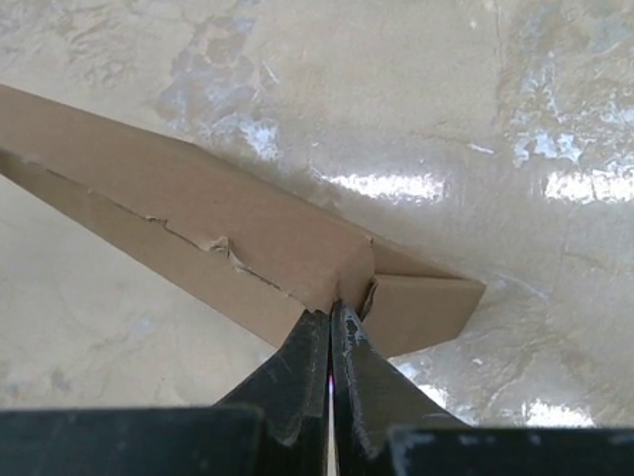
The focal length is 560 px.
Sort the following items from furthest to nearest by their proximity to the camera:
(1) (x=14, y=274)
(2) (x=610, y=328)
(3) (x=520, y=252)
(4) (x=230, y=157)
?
(1) (x=14, y=274)
(4) (x=230, y=157)
(3) (x=520, y=252)
(2) (x=610, y=328)

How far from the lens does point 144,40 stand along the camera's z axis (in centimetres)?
38.6

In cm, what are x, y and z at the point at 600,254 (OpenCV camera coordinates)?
(12.4, 0.7, 23.9)

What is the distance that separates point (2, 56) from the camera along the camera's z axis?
469 millimetres

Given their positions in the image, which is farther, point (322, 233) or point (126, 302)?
point (126, 302)

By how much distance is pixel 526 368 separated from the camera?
25.2 centimetres

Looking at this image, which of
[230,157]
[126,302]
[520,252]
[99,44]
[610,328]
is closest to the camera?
[610,328]

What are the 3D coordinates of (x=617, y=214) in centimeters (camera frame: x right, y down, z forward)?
(13.0, -1.0, 23.7)

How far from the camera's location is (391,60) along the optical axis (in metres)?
0.294

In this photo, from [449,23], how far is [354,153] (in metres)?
0.080

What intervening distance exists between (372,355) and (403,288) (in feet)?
0.232

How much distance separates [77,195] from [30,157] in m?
0.020

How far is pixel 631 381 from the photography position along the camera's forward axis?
23.0 cm

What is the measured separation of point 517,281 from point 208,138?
204 mm

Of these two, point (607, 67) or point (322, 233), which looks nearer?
point (322, 233)

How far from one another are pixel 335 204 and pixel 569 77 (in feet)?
0.426

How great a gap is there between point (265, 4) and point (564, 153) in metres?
0.195

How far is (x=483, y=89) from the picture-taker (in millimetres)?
269

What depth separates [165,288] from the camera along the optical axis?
1.200 feet

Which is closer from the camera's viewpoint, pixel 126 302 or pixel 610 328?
pixel 610 328

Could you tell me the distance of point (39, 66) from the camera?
443mm

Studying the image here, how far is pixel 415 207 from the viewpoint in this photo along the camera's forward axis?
0.928ft

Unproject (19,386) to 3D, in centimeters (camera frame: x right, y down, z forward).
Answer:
(-23.1, 11.6, 43.7)
